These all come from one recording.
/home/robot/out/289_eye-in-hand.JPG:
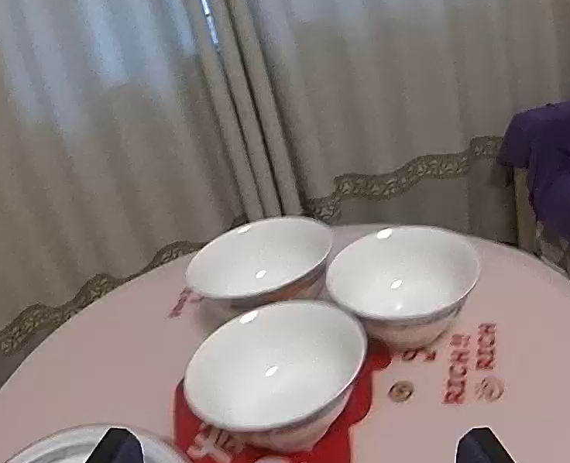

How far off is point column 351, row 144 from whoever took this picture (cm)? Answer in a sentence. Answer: That's 121.6 cm.
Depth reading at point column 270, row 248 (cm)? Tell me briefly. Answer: Maybe 43.4 cm.
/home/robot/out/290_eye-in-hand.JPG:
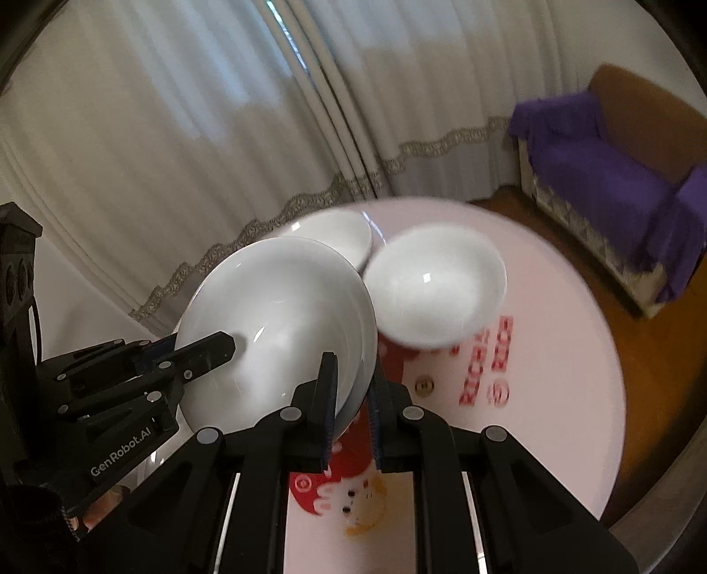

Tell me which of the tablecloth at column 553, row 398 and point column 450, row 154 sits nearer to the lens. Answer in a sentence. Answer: I'd say the tablecloth at column 553, row 398.
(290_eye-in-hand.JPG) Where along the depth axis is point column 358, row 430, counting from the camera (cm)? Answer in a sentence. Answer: It's 20.0 cm away.
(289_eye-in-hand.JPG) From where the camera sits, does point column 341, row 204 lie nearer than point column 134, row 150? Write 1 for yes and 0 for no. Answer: 0
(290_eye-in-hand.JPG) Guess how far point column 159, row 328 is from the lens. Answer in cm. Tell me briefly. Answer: About 124.5 cm from the camera.
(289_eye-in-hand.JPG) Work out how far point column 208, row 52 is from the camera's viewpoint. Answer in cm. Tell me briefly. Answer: 98.7 cm, roughly.
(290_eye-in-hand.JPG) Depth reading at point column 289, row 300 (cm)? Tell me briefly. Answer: About 14.3 cm.
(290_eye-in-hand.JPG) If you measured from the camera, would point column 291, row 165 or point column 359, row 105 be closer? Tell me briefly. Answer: Point column 359, row 105, by the look of it.
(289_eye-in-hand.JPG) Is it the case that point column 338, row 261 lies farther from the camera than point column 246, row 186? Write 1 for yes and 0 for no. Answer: 0
